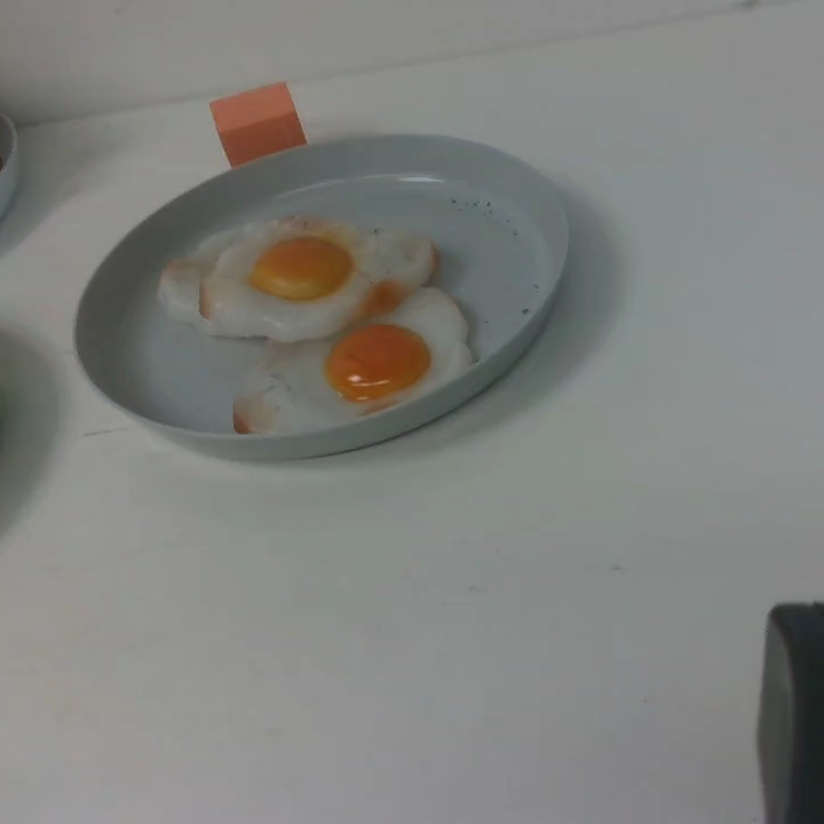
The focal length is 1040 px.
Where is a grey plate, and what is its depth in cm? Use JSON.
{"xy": [445, 187], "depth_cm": 44.8}
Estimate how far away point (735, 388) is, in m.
0.338
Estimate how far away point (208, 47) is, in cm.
55.0
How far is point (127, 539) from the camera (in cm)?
33.1
